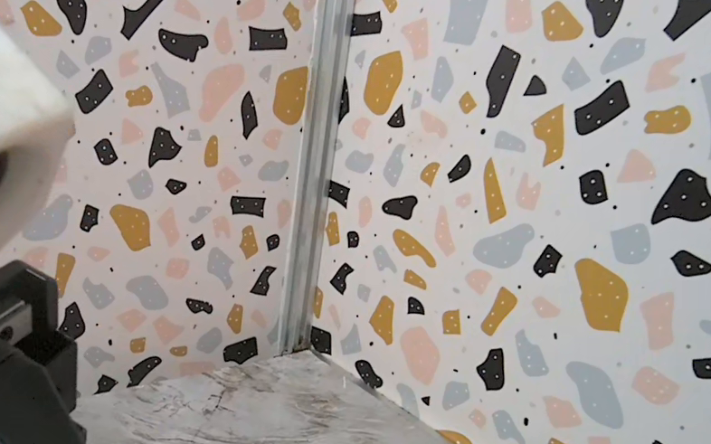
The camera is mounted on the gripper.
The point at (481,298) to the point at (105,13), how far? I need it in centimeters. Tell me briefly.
~47.8 cm
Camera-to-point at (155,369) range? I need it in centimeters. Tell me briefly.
Estimated at 74.5 cm.
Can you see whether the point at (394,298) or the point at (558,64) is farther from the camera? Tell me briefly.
The point at (394,298) is the more distant one.
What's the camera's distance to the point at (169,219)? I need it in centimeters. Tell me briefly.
71.8 cm or so.
